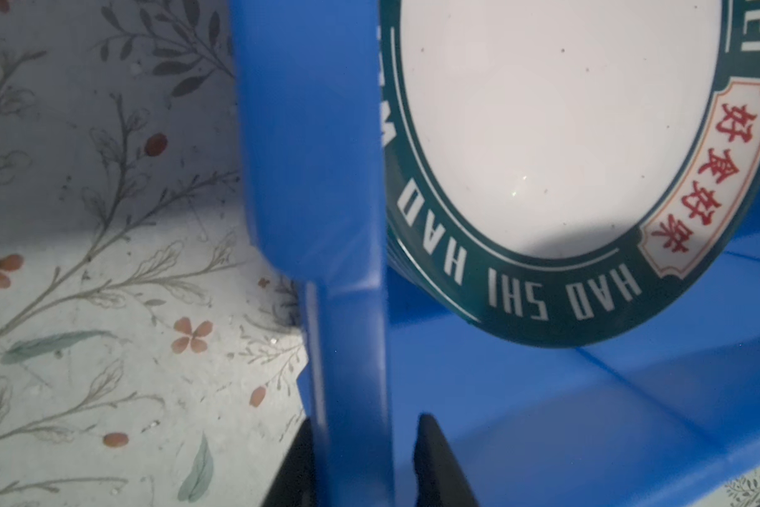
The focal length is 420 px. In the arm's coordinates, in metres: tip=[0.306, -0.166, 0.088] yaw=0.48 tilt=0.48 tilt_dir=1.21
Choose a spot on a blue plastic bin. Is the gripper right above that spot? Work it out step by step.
Blue plastic bin: pixel (633, 416)
Where the gripper would land: (362, 443)
Gap right in the picture: about 0.096 m
Gap up in the picture: about -0.021 m (measured parallel to the ground, though from here the point appears above the landing spot)
Picture right, in the arm's axes = (cos(yaw), sin(yaw)) = (cos(0.48), sin(0.48)) = (0.887, 0.462)
Picture up, in the arm's axes = (-sin(yaw), cos(yaw)) = (-0.462, 0.887)
Move = gap right * picture right + gap up * picture up = 0.096 * (0.887, 0.462) + (-0.021) * (-0.462, 0.887) = (0.095, 0.026) m
New position = tip + move = (0.306, -0.166) + (0.095, 0.026) = (0.401, -0.140) m
Length of the move = sqrt(0.095^2 + 0.026^2) = 0.098 m
Lined up (within 0.02 m)? 0.098 >= 0.02, so no
